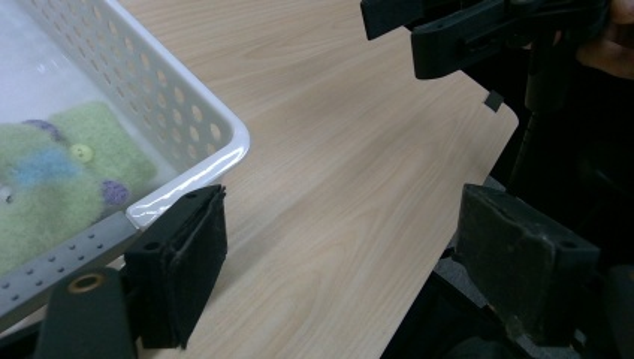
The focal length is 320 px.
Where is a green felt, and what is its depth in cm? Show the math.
Location: (87, 123)
Endpoints: (74, 108), (138, 189)
Span in the image = sqrt((138 - 74)^2 + (189 - 108)^2) = 103 px
Physical span: about 5.7 cm
Distance = focal length * physical span / span in the image = 320 * 5.7 / 103 = 17.7 cm
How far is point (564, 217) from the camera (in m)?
0.986
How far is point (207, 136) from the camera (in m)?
0.171
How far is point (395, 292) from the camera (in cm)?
22.4
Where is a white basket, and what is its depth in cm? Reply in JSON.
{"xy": [195, 132], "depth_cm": 17.7}
